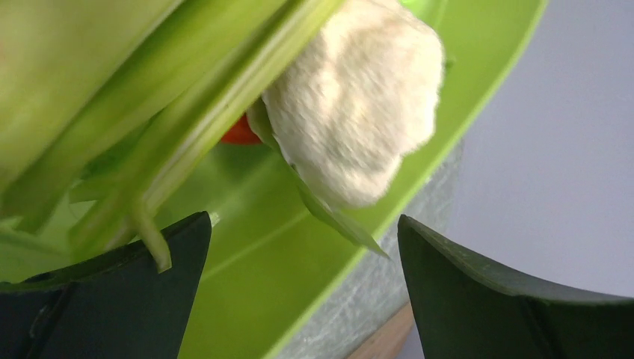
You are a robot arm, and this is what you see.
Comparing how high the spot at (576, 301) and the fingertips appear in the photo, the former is lower.
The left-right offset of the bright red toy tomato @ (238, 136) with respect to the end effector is 3 centimetres to the left.
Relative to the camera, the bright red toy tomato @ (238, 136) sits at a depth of 16 centimetres.
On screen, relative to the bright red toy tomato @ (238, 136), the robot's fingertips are lower.
